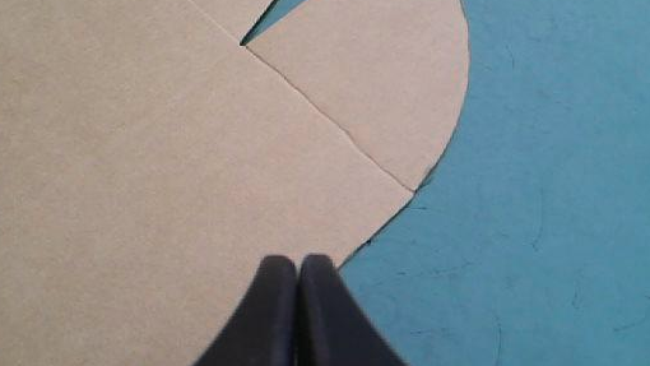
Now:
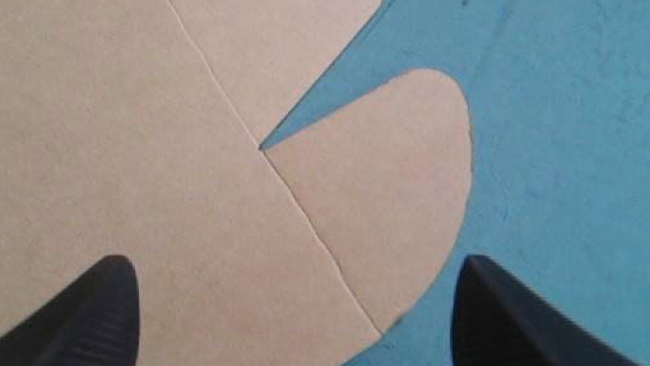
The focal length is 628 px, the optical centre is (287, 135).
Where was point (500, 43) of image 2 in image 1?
out of view
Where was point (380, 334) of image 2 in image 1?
[411, 193]
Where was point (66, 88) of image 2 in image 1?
[31, 25]
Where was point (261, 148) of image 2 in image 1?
[243, 43]
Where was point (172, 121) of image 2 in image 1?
[145, 36]
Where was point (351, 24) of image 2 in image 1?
out of view
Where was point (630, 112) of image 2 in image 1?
out of view
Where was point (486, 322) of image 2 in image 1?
on the gripper
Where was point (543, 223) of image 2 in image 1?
[555, 62]
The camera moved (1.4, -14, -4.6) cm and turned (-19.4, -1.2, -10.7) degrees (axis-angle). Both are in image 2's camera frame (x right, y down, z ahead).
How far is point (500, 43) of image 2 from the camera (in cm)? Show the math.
Match in image 1: out of view, so can't triangulate
Depth ≈ 31.0 cm
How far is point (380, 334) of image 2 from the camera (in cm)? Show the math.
Match in image 1: (411, 193)
Lens distortion: small
Corrected for the turn = (411, 193) rotated by (19.4, 1.2, 10.7) degrees = (434, 2)
Disparity in y = 2 − 334 = -332 px
Pixels from centre = 2 − 135 = -133 px
Depth = (focal length × move down − pixels from centre × move ahead) ÷ disparity = (628 × (-14) − (-133) × (-4.6)) ÷ (-332) = (-8792 − 611.8) ÷ (-332) = -9403.8 ÷ (-332) = 28.3 cm
